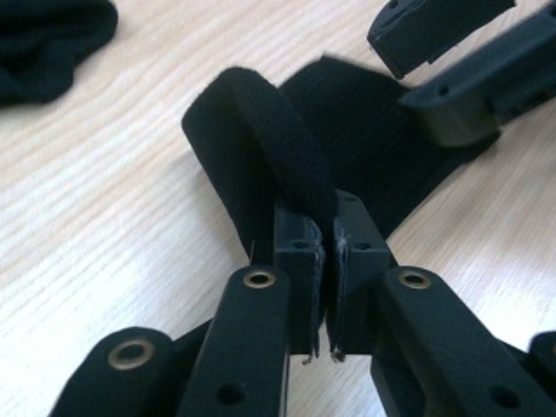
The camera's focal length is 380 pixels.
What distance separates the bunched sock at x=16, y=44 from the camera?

16.8 cm.

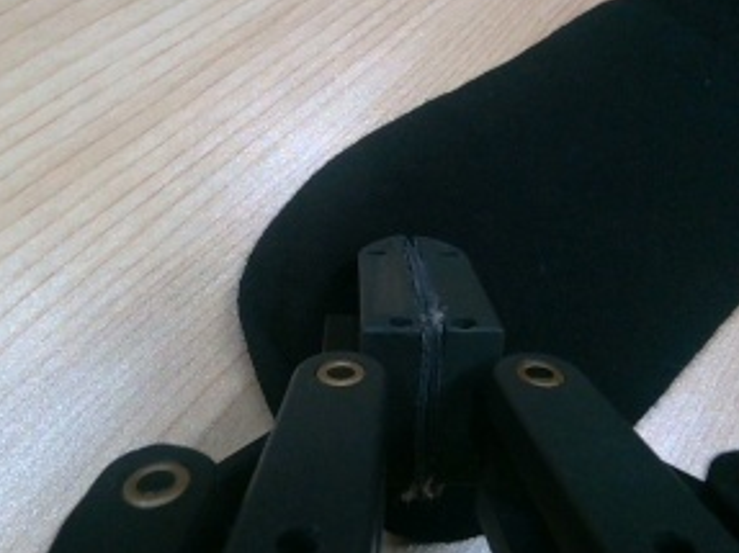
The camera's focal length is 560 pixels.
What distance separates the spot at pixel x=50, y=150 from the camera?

12.2 cm.

